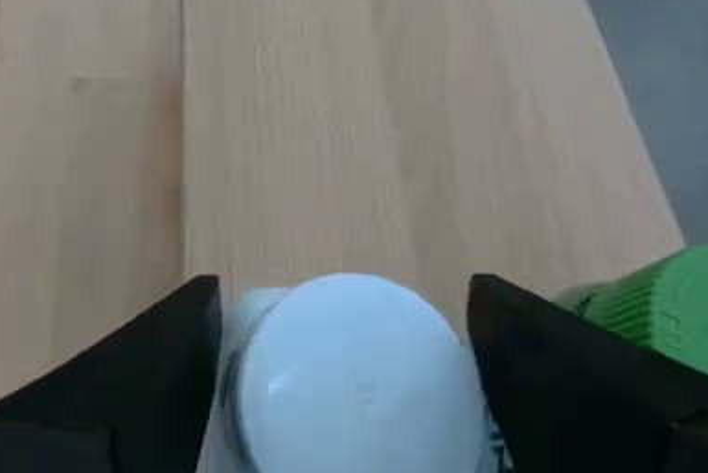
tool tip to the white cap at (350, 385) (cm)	2.4
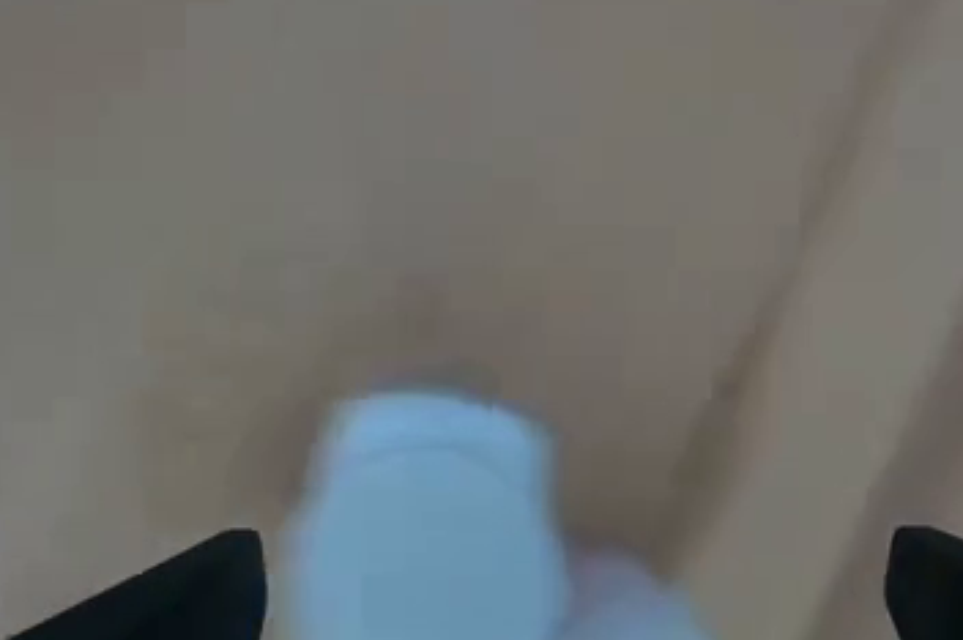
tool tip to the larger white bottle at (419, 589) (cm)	2.4
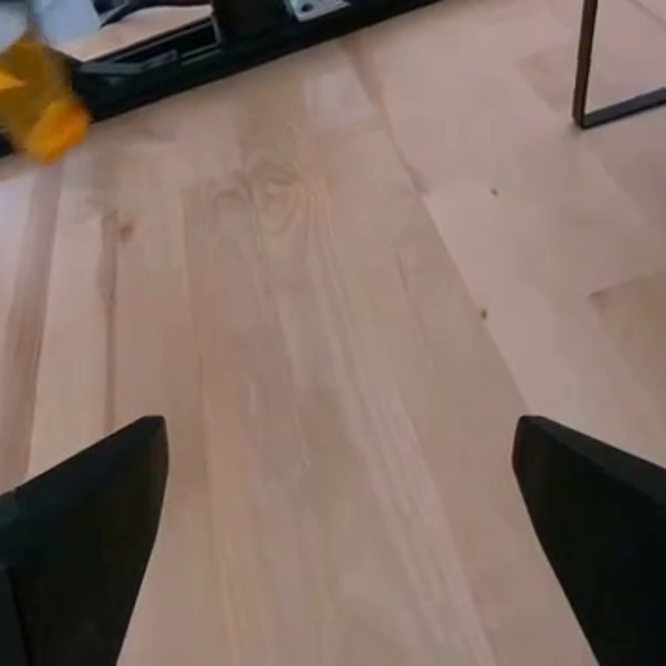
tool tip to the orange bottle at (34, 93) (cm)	28.5
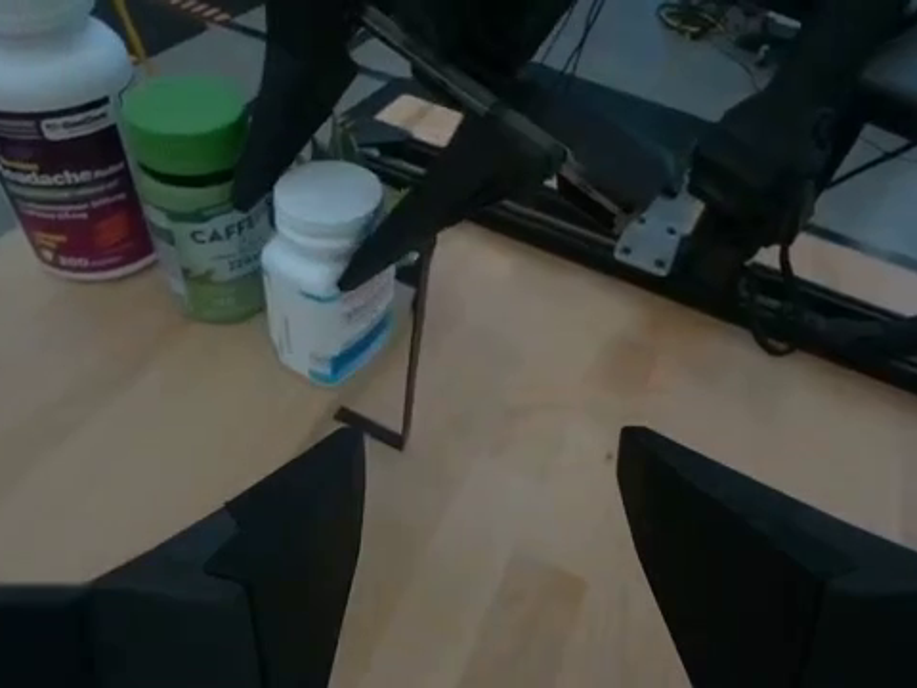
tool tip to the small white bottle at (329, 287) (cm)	14.3
